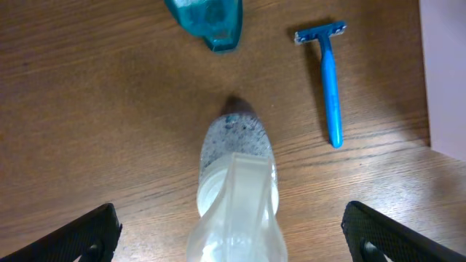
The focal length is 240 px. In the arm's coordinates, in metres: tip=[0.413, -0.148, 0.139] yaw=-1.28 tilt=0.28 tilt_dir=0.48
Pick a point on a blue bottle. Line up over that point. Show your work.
Blue bottle: pixel (209, 18)
Spot straight below the gripper: (231, 215)
Gap right in the picture ≈ -0.012 m
Gap up in the picture ≈ 0.080 m
Picture right, in the arm's axes = (cos(yaw), sin(yaw)) = (cos(-1.28), sin(-1.28)) = (0.287, -0.958)
Picture up, in the arm's axes = (-sin(yaw), cos(yaw)) = (0.958, 0.287)
Move = gap right × picture right + gap up × picture up = -0.012 × (0.287, -0.958) + 0.080 × (0.958, 0.287) = (0.073, 0.034) m
Goal = tip + move = (0.413, -0.148) + (0.073, 0.034) = (0.486, -0.114) m
Length of the move = √(0.073² + 0.034²) = 0.081 m
Lined up before the move (within 0.02 m)? 0.081 ≥ 0.02, so no
